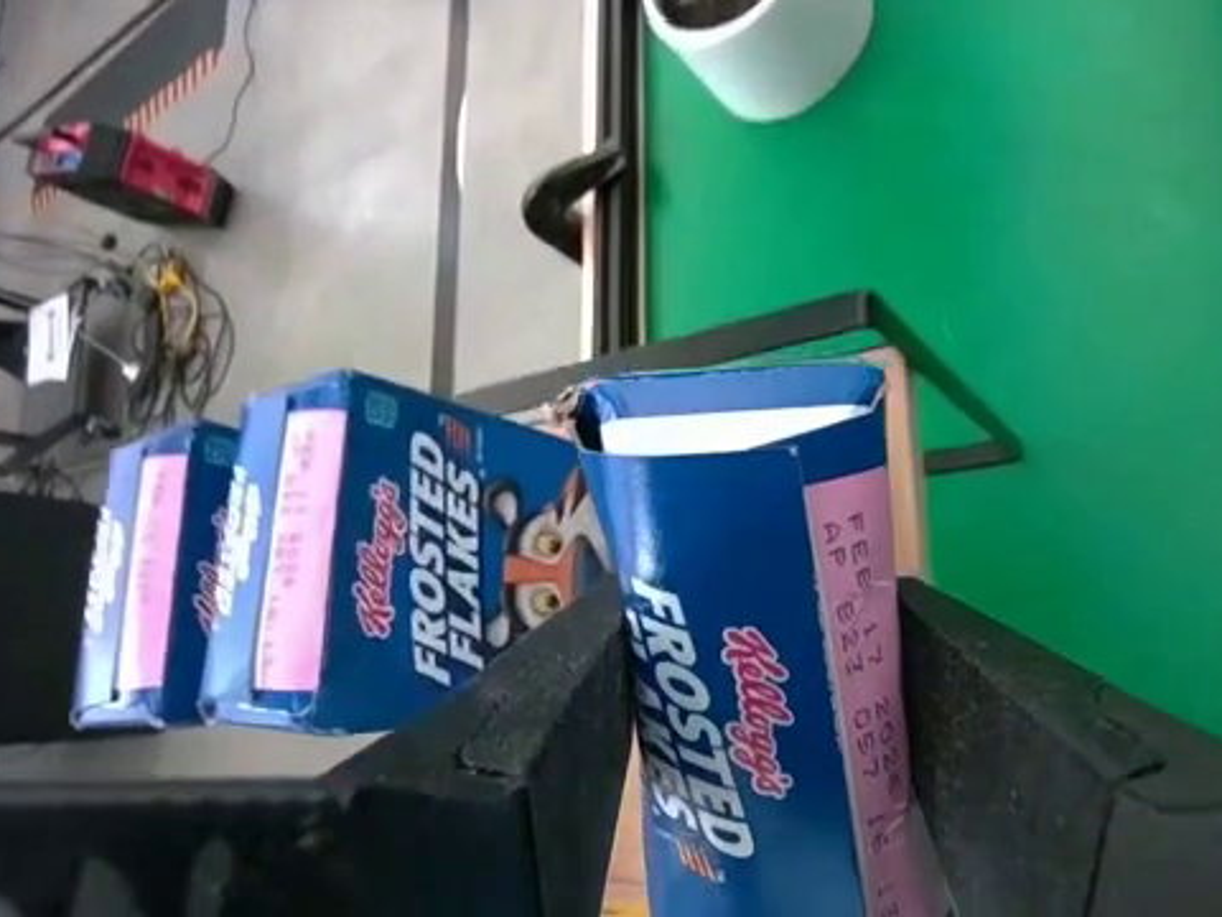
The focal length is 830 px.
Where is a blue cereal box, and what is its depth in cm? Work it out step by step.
Position in the image: (151, 584)
Edges: (134, 724), (173, 429)
Apparent size = sqrt((173 - 134)^2 + (724 - 429)^2) = 298 px
Real size ≈ 6.9 cm
Distance from the camera = focal length * real size / apparent size = 830 * 6.9 / 298 = 19.2 cm
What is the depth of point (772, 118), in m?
0.45
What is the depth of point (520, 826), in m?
0.06
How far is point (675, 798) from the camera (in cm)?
9.3
